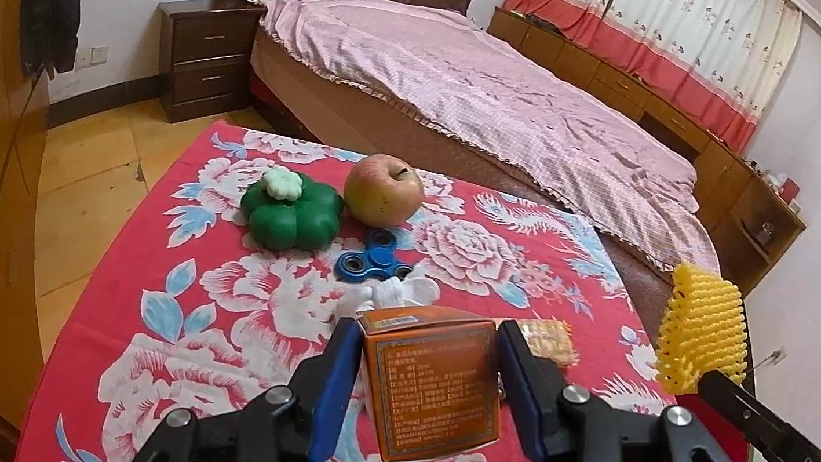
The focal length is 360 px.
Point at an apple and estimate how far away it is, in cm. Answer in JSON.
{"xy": [383, 191], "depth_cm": 30.6}
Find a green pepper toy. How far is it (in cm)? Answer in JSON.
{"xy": [287, 211], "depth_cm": 27.9}
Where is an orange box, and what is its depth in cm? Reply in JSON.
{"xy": [431, 360], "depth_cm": 10.5}
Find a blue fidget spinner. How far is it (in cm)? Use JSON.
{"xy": [377, 261], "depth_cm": 29.8}
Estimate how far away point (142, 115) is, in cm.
117.9
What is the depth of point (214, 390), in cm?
17.8
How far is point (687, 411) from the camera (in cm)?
6.2
